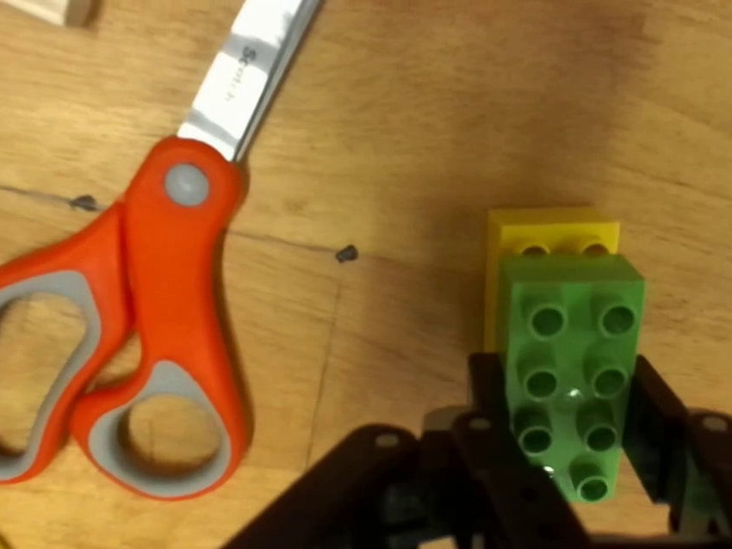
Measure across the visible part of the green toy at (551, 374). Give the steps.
True span ~ 3.0 cm
Edge pixels: (505, 372), (630, 379)
Span in the image = sqrt((630 - 505)**2 + (379 - 372)**2) = 125 px
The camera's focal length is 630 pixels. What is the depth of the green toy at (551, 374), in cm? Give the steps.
Depth = focal length * true span / span in the image = 630 * 3.0 / 125 = 15.1 cm
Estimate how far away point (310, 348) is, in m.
0.19
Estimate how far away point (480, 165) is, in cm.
17.5
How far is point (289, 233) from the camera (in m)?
0.18
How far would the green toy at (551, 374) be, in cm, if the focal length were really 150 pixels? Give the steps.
Depth = focal length * true span / span in the image = 150 * 3.0 / 125 = 3.6 cm
